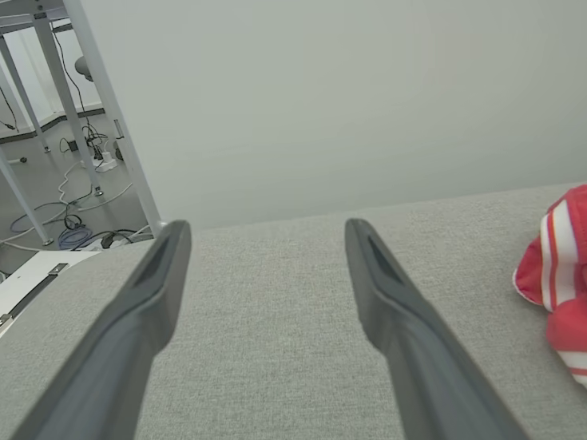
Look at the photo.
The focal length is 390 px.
Question: How far off is the surface at 499,224 from whoever took this picture? Use millimetres.
Answer: About 386 mm from the camera.

Question: which of the surface at 431,24 and the surface at 348,171 does the camera see from farther away
Answer: I'd go with the surface at 348,171.

Question: Check whether the surface at 504,376 lies at a greater depth than the surface at 247,136. (Y/N)
Answer: N

Question: what is distance of the surface at 291,415 to the camera
Use millimetres.
Answer: Maybe 245 mm.

Question: Estimate the distance between the camera and the surface at 556,144. Use millimetres.
Answer: It's 645 mm away.

